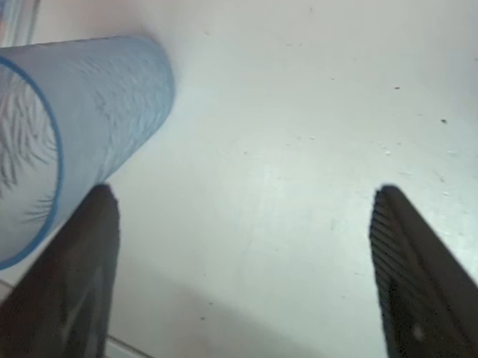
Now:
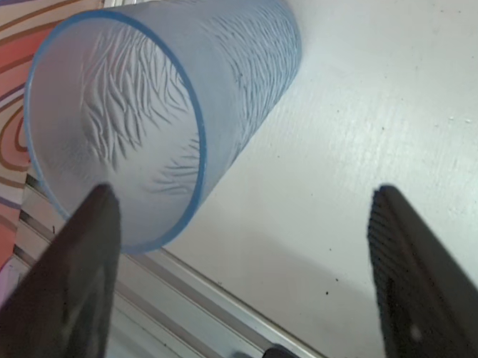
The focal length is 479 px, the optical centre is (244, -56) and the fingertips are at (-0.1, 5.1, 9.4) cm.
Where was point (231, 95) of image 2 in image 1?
[91, 122]
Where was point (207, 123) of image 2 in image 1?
[65, 150]
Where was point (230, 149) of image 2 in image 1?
[89, 173]
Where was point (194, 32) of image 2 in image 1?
[60, 68]
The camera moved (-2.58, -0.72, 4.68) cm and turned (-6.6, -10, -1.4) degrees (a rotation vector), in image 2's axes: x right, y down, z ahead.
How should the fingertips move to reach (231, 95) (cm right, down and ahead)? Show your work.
Match in image 1: (91, 122)
Lens distortion: small
Without the rotation = (91, 122) rotated by (6.6, 10, 1.4) degrees = (179, 53)
Parallax in x = 179 - 231 = -52 px
Pixels from centre = 179 - 244 = -65 px
Depth = (focal length * move right - pixels from centre * move ahead) / parallax = (479 * (-2.58) - (-65) * 4.68) / (-52) = (-1235.82 - (-304.2)) / (-52) = -931.62 / (-52) = 17.9 cm
Right of the camera ≈ -0.5 cm
Down from the camera ≈ 5.3 cm
From the fingertips = (right, down, depth) - fingertips = (-0.5, 5.3, 17.9) - (-0.1, 5.1, 9.4) = (-0.4, 0.2, 8.5) cm
Between the fingers? no
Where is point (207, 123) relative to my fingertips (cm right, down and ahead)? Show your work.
Match in image 1: (65, 150)
Lens distortion: small
Without the rotation = (65, 150) rotated by (6.6, 10, 1.4) degrees = (157, 76)
Parallax in x = 157 - 207 = -50 px
Pixels from centre = 157 - 244 = -87 px
Depth = (focal length * move right - pixels from centre * move ahead) / parallax = (479 * (-2.58) - (-87) * 4.68) / (-50) = (-1235.82 - (-407.16)) / (-50) = -828.66 / (-50) = 16.6 cm
Right of the camera ≈ -1.3 cm
Down from the camera ≈ 5.8 cm
From the fingertips = (right, down, depth) - fingertips = (-1.3, 5.8, 16.6) - (-0.1, 5.1, 9.4) = (-1.2, 0.7, 7.2) cm
Between the fingers? no
